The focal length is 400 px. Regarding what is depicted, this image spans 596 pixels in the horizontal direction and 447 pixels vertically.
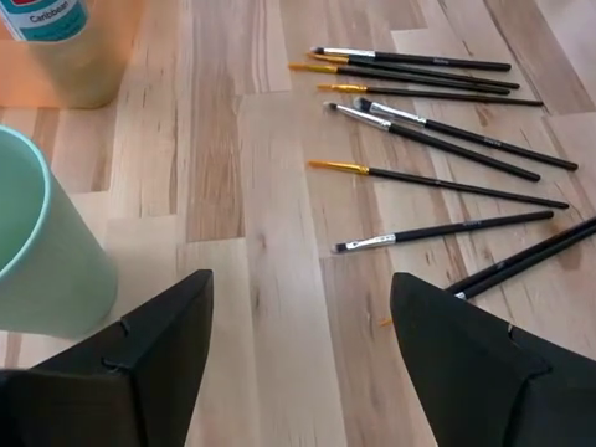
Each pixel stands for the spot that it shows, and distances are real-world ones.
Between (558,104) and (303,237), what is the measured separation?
0.221 metres

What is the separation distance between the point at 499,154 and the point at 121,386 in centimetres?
29.7

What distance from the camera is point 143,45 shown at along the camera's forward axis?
0.329 metres

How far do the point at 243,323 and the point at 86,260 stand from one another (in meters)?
0.093

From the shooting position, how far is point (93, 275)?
7.76 inches

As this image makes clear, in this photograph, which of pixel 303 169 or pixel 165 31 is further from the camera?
pixel 165 31

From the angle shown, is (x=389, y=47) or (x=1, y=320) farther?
(x=389, y=47)

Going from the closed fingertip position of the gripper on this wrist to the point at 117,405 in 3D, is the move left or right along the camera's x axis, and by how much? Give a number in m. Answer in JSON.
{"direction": "left", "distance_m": 0.026}

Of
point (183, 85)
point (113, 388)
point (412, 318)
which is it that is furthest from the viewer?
point (183, 85)

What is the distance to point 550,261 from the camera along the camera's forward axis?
0.256 metres

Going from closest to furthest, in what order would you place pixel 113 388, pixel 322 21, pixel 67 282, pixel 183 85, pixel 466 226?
pixel 113 388 < pixel 67 282 < pixel 466 226 < pixel 183 85 < pixel 322 21

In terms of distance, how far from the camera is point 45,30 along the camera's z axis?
0.236 m

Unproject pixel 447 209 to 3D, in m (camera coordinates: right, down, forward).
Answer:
(0.097, -0.009, 0.269)

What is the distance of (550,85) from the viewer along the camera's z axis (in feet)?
1.051

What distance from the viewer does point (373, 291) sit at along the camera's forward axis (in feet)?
0.796

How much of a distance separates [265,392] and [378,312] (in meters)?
0.079

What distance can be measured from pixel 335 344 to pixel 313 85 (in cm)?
19.5

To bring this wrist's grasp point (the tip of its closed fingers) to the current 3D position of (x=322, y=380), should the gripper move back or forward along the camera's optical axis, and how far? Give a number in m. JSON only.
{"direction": "forward", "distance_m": 0.109}

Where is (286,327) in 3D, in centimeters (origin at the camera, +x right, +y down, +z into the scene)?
(-0.7, 6.0, 23.1)

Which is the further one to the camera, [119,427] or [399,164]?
[399,164]

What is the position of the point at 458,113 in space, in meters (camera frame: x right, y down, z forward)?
(0.118, -0.081, 0.305)

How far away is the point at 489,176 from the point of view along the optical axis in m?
0.281

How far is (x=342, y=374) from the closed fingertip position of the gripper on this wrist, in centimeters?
12.9

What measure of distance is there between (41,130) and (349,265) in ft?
0.803

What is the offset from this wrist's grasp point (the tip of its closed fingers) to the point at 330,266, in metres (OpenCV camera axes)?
(0.017, 0.006, 0.139)

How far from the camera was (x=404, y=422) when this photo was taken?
0.212 m

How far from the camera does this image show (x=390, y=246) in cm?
25.6
